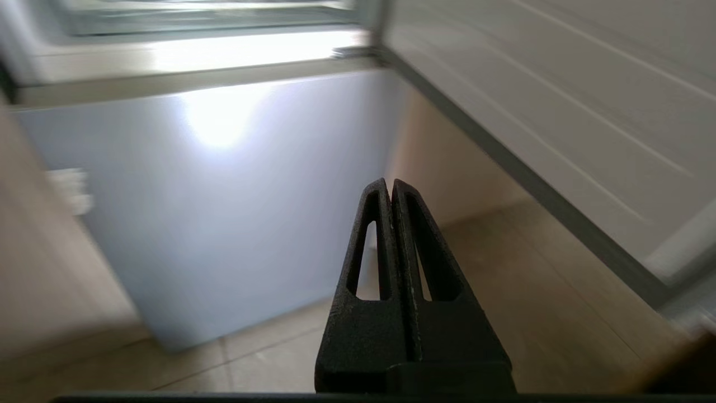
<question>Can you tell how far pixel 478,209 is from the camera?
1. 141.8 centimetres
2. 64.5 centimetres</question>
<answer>1</answer>
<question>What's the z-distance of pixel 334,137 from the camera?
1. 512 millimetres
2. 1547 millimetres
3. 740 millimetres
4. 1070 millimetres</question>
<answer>3</answer>
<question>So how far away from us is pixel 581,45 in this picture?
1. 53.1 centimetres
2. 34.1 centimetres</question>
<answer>2</answer>
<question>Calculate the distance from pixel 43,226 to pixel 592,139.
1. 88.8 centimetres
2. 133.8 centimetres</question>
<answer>1</answer>
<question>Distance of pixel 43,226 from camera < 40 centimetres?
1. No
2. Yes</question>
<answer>1</answer>
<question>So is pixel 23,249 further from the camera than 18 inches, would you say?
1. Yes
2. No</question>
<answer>1</answer>
